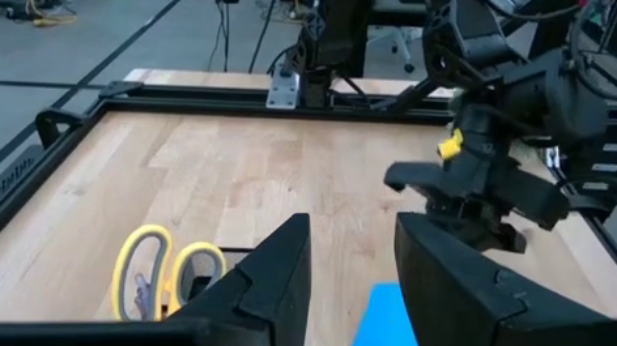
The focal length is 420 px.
Tell me the sideways distance I'd have to cover to line up with the yellow scissors at (148, 290). Use a full sentence.
Answer: The left/right gap between the gripper fingers and the yellow scissors at (148, 290) measures 121 millimeters left.
Estimate how much forward motion is left before the fingertips draw even with the yellow scissors at (148, 290). Use a full sentence.
Answer: The approach depth from the fingertips to the yellow scissors at (148, 290) is about 141 millimeters.
